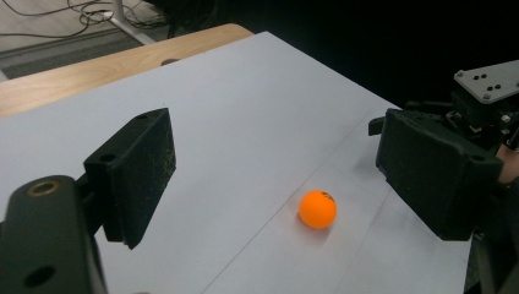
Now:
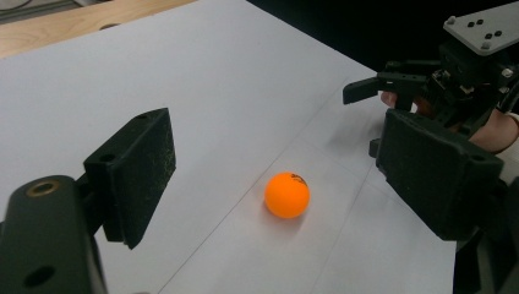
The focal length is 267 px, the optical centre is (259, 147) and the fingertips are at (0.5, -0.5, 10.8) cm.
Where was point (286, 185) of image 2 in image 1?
[317, 200]
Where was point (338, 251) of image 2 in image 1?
[360, 259]
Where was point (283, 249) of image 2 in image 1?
[313, 253]
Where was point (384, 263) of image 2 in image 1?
[401, 273]
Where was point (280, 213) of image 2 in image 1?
[312, 224]
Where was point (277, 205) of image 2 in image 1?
[309, 216]
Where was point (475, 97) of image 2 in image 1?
[483, 135]
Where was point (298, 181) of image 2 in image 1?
[327, 198]
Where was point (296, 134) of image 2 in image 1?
[325, 159]
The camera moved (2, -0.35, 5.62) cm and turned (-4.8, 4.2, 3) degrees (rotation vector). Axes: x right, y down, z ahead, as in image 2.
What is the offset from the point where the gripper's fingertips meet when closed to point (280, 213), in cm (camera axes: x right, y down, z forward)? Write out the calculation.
Same point in image 1: (312, 224)
Lens distortion: small
Without the rotation = (312, 224) rotated by (4.8, -4.2, -3) degrees = (294, 197)
Shift in y = 197 - 213 = -16 px
Pixels from centre = 197 - 147 = 50 px
Depth = (focal length × move down - pixels from centre × move ahead) / shift = (267 × (-0.35) - 50 × 5.62) / (-16) = (-93.45 - 281) / (-16) = -374.45 / (-16) = 23.4 cm
Right of the camera = (x - centre x) × depth / focal length = (280 - 259) × 23.4 / 267 = 1.8 cm
Down from the camera = (y - centre y) × depth / focal length = (213 - 147) × 23.4 / 267 = 5.8 cm
Offset = (right, down, depth) - fingertips = (1.8, 5.8, 23.4) - (0.5, -0.5, 10.8) = (1.3, 6.3, 12.6) cm
If I closed now, would that point be between the fingertips? no
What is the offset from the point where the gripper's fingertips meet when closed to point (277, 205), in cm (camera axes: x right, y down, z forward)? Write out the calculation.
Same point in image 1: (309, 216)
Lens distortion: small
Without the rotation = (309, 216) rotated by (4.8, -4.2, -3) degrees = (291, 190)
Shift in y = 190 - 205 = -15 px
Pixels from centre = 190 - 147 = 43 px
Depth = (focal length × move down - pixels from centre × move ahead) / shift = (267 × (-0.35) - 43 × 5.62) / (-15) = (-93.45 - 241.66) / (-15) = -335.11 / (-15) = 22.3 cm
Right of the camera = (x - centre x) × depth / focal length = (277 - 259) × 22.3 / 267 = 1.5 cm
Down from the camera = (y - centre y) × depth / focal length = (205 - 147) × 22.3 / 267 = 4.8 cm
Offset = (right, down, depth) - fingertips = (1.5, 4.8, 22.3) - (0.5, -0.5, 10.8) = (1.0, 5.3, 11.5) cm
If I closed now, would that point be between the fingertips? no
